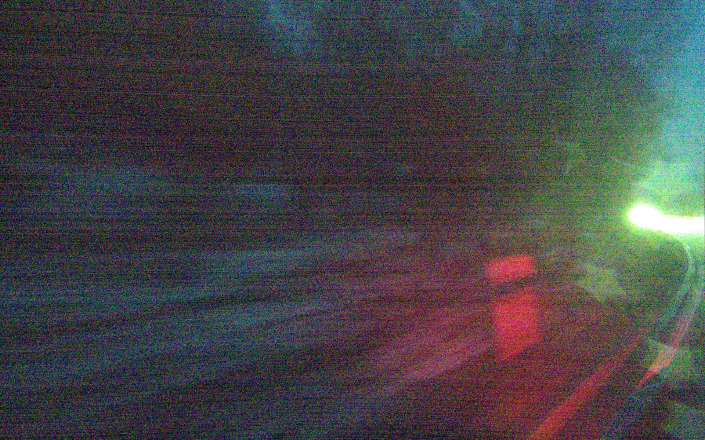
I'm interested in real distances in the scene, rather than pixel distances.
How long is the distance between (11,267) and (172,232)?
4.40ft

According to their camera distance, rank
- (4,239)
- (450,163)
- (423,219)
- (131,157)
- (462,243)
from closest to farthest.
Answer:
(4,239) → (131,157) → (462,243) → (423,219) → (450,163)

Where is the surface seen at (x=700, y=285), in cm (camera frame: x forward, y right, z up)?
(820, 793, -150)

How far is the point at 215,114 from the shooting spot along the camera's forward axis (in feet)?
13.3

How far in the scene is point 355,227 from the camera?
5.13 m

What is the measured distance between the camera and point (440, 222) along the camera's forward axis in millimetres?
6520

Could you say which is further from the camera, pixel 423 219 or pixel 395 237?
pixel 423 219

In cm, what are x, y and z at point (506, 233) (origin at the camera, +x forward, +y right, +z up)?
(696, 304, -31)

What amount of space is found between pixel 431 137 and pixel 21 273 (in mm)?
7741

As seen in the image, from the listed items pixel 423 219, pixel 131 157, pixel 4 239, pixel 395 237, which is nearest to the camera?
pixel 4 239

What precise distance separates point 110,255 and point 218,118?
189cm

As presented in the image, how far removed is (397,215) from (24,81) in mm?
5033

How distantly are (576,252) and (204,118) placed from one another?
7826 millimetres

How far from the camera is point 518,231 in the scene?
736 cm

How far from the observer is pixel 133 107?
3806 millimetres

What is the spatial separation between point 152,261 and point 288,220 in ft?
9.33

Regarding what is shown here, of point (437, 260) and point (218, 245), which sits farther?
point (437, 260)

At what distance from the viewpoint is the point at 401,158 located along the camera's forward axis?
8.41 meters

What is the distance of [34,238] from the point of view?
3.13 metres

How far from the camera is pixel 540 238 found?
7.18 metres

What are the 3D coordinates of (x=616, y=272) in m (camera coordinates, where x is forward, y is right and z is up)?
(8.16, 6.02, -1.23)

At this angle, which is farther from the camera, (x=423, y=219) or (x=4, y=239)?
(x=423, y=219)

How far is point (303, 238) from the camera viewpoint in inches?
176
